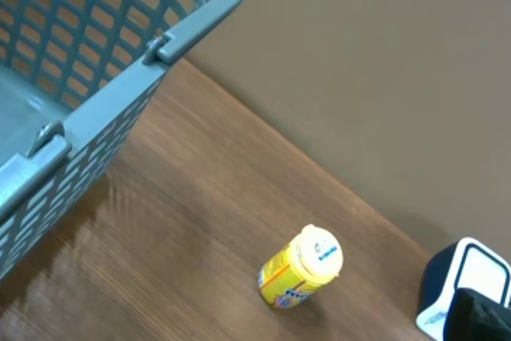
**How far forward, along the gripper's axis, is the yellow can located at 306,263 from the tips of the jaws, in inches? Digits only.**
11.9

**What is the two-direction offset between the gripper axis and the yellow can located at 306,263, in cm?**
right: 9.4, down: 23.8

